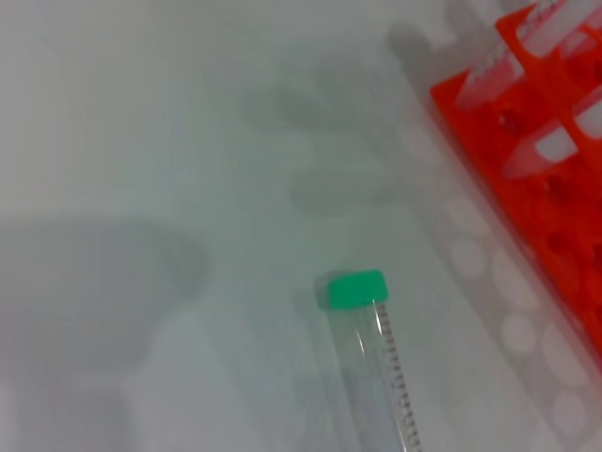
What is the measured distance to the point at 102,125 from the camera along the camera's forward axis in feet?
0.622

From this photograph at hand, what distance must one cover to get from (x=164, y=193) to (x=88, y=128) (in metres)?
0.032

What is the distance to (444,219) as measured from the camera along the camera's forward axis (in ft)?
0.753

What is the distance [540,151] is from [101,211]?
0.517 ft

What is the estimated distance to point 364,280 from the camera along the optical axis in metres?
0.194

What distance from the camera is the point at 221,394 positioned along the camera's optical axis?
176mm

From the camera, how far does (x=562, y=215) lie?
23.9 centimetres

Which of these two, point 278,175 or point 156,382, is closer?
point 156,382

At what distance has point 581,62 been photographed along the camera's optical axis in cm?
21.3

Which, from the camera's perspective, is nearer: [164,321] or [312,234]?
[164,321]

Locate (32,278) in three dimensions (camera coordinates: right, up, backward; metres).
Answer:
(-0.076, -0.014, -0.167)

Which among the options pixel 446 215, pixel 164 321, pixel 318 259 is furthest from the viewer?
pixel 446 215

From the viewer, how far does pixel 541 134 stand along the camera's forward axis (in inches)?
8.38

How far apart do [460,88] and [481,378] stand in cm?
11.7

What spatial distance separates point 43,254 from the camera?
170 millimetres

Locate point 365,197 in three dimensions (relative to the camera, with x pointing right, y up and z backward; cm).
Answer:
(2.7, 1.2, -22.0)

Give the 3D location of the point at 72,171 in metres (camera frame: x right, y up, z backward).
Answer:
(-0.070, 0.018, -0.181)

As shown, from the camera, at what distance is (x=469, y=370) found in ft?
0.694

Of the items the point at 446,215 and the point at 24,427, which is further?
the point at 446,215

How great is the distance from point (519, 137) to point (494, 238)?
4.3 centimetres

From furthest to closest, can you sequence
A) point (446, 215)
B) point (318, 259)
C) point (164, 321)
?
point (446, 215), point (318, 259), point (164, 321)

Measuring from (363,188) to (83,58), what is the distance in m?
0.109
